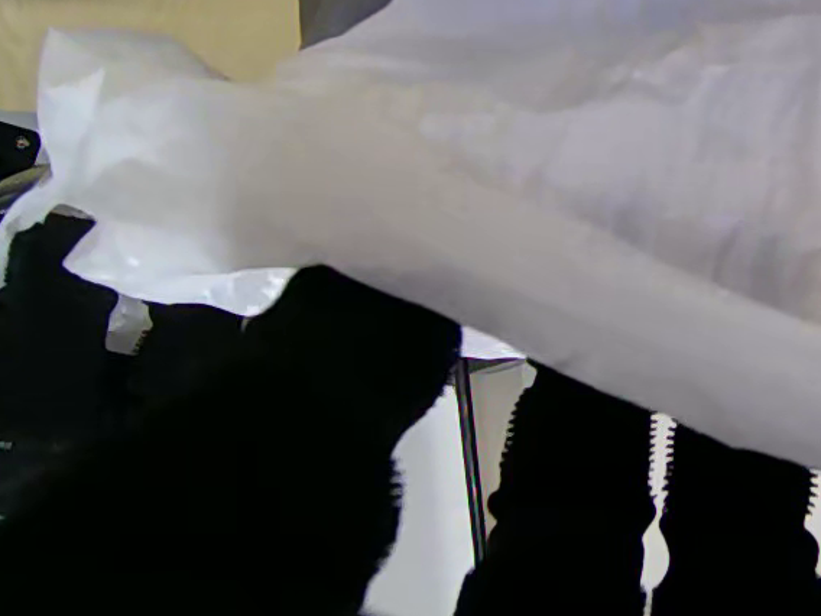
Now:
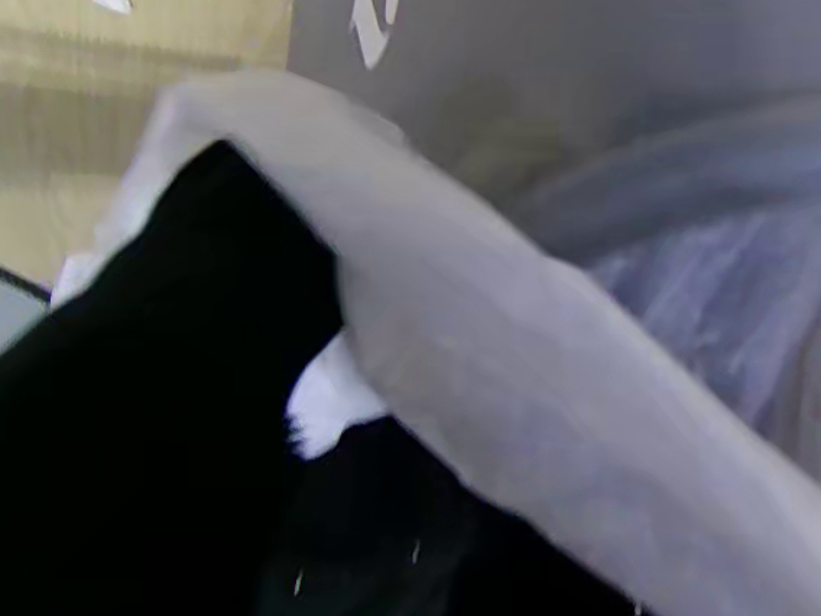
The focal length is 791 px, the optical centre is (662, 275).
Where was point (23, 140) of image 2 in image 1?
out of view
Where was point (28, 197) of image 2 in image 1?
out of view
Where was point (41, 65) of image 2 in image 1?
out of view
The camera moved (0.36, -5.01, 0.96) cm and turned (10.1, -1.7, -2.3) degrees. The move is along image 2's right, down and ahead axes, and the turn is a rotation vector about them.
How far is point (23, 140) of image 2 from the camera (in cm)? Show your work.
Match in image 1: out of view, so can't triangulate
Estimated depth ≈ 51.0 cm
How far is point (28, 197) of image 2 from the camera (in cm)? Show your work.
Match in image 1: out of view, so can't triangulate
Estimated depth ≈ 58.8 cm
